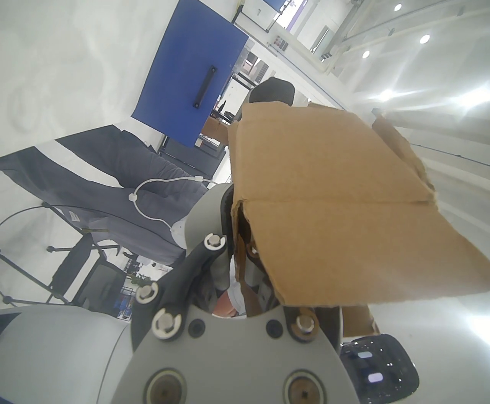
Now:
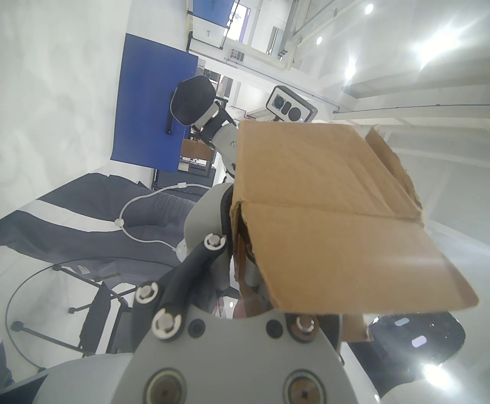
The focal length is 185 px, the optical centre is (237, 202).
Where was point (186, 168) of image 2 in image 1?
[199, 144]
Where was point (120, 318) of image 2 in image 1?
[96, 270]
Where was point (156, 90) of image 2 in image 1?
[195, 59]
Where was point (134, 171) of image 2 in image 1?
[145, 131]
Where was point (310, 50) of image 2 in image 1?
[353, 61]
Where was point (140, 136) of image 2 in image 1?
[166, 101]
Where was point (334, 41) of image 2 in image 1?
[380, 60]
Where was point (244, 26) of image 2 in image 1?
[296, 16]
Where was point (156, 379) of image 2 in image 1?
on the gripper
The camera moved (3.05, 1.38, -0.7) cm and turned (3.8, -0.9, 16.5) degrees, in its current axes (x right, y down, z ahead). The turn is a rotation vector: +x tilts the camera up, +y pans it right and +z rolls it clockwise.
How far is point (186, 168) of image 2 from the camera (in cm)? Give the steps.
Match in image 1: (199, 144)
Lens distortion: small
Corrected for the turn = (199, 144) rotated by (-3.8, 0.9, -16.5) degrees = (190, 170)
Disparity in x = 190 - 186 = 4 px, too small to triangulate
Depth ≈ 214.9 cm
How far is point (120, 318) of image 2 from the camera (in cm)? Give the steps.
Match in image 1: (96, 270)
Lens distortion: too large to triangulate
Depth ≈ 153.4 cm
